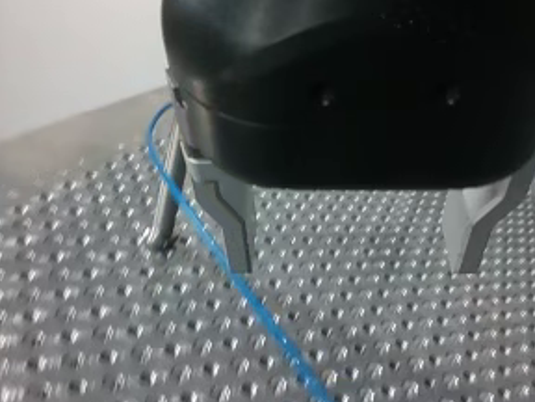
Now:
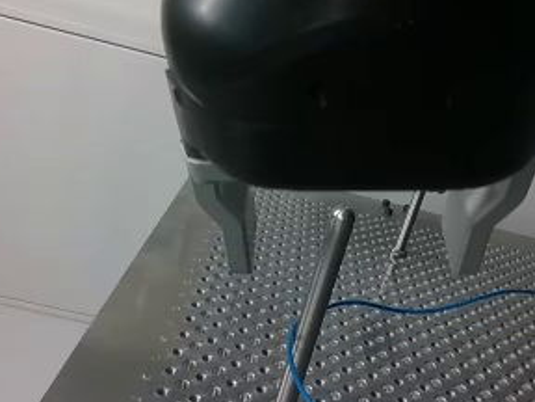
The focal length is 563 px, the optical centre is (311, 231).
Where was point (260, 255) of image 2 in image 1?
hidden
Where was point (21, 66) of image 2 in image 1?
out of view
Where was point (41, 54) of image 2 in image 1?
out of view
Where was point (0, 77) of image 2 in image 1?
out of view
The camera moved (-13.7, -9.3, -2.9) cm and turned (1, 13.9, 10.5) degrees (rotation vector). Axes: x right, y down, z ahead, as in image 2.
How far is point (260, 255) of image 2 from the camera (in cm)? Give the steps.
Same point in image 1: hidden, so can't triangulate
Estimated depth ≈ 53.8 cm
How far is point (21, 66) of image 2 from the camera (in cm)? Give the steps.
Same point in image 1: out of view, so can't triangulate
Estimated depth ≈ 114.4 cm
